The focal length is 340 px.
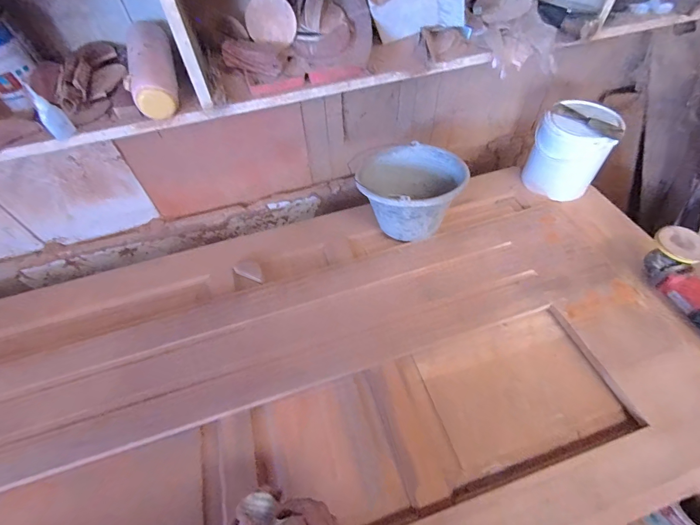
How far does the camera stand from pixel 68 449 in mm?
635

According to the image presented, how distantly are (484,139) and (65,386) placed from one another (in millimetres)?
1358

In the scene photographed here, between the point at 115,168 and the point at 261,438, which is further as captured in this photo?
the point at 115,168

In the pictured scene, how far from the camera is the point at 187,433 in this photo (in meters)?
0.65

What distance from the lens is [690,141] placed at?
96.3cm

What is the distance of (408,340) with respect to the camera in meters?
0.73

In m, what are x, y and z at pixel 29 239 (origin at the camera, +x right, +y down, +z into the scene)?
(-0.892, -0.064, 0.955)

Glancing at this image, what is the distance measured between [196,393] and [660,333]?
3.078 feet

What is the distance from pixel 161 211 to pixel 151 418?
0.61 meters

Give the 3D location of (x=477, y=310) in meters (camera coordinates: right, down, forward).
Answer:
(0.283, 0.106, 0.760)

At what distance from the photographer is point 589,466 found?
55.8 centimetres

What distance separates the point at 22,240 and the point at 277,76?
878mm

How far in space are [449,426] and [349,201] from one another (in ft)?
2.46

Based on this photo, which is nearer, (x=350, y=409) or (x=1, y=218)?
(x=350, y=409)

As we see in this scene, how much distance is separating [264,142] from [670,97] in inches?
48.35

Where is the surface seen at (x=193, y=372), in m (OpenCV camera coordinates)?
(-0.321, 0.226, 0.703)

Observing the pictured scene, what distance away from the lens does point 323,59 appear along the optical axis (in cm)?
63.1

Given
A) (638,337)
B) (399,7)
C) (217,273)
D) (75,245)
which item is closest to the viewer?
(399,7)

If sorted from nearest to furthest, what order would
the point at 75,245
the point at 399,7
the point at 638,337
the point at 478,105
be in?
the point at 399,7 → the point at 638,337 → the point at 75,245 → the point at 478,105

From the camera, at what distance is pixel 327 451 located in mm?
609

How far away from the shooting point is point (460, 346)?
724 mm

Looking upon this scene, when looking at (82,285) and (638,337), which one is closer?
(638,337)

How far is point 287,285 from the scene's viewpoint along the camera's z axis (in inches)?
32.81
